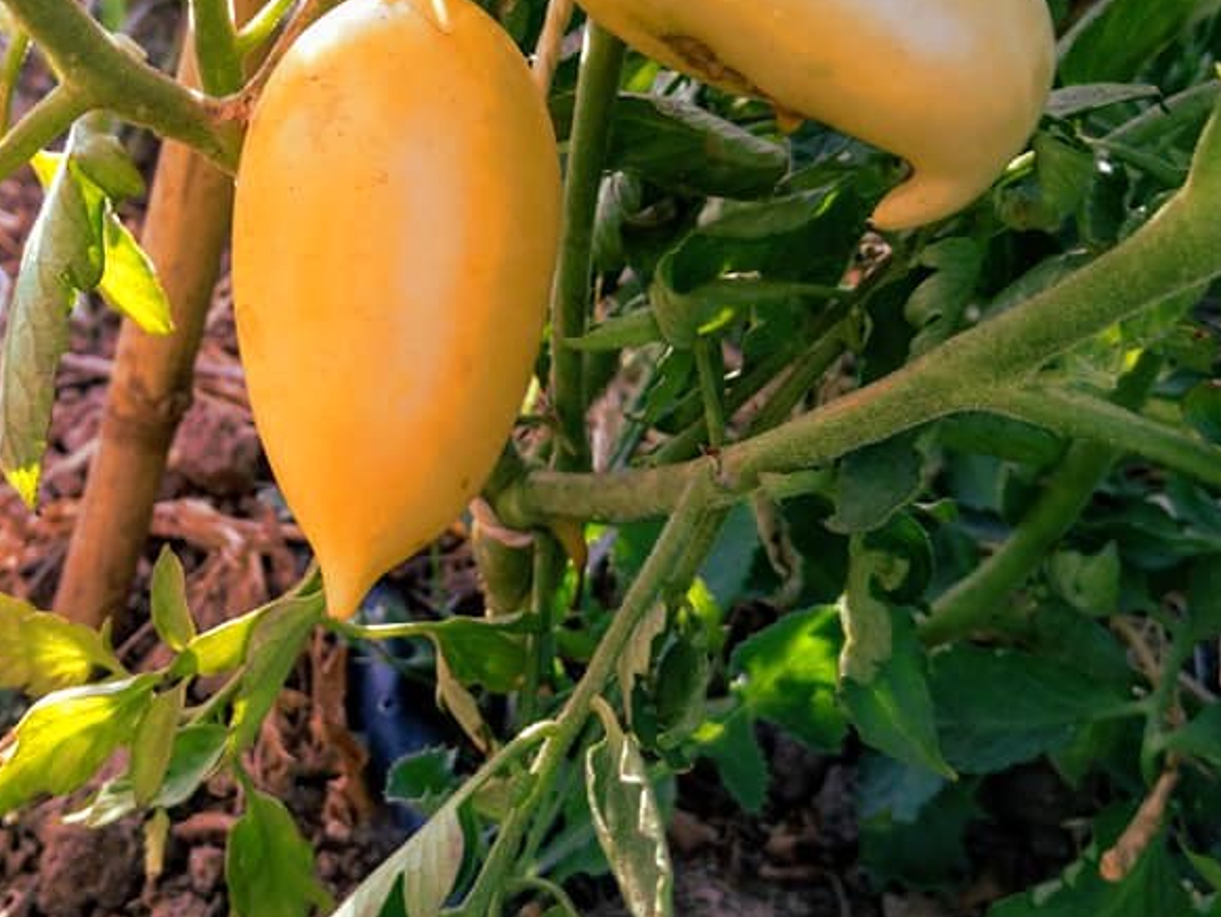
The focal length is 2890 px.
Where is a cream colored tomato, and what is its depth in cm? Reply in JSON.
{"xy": [391, 267], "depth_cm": 38.4}
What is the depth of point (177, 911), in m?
0.559
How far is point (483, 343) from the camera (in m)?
0.389
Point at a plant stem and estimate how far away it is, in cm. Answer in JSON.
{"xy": [580, 710], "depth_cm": 42.3}
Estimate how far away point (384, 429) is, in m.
0.387
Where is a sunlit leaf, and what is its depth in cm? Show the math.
Pixel: (43, 322)
Edge pixels: (9, 481), (76, 171)
Span in the image = √((76 - 9)² + (481 - 171)²) = 317 px
Real span ≈ 4.8 cm
Distance = focal length · real span / span in the image = 2890 · 4.8 / 317 = 43.8 cm
